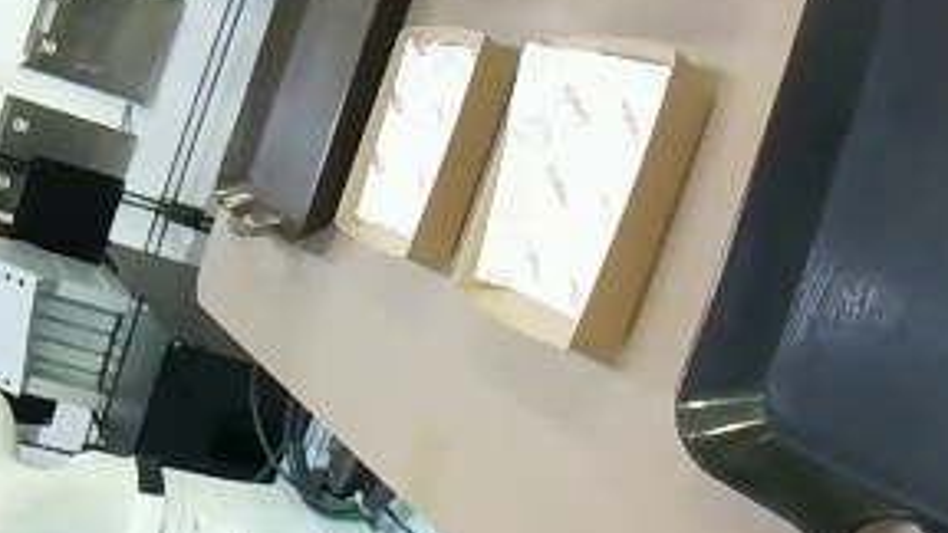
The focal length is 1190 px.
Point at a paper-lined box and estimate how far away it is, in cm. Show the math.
Position in the image: (429, 143)
Endpoints: (390, 250), (466, 33)
Apparent size = √((466 − 390)² + (250 − 33)²) = 230 px
Actual size ≈ 14.7 cm
Distance = focal length × actual size ÷ apparent size = 1190 × 14.7 ÷ 230 = 76.1 cm
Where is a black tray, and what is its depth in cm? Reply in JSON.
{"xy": [297, 103], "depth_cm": 104.7}
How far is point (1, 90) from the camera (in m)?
4.048
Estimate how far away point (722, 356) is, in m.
0.442
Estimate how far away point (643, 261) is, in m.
0.531
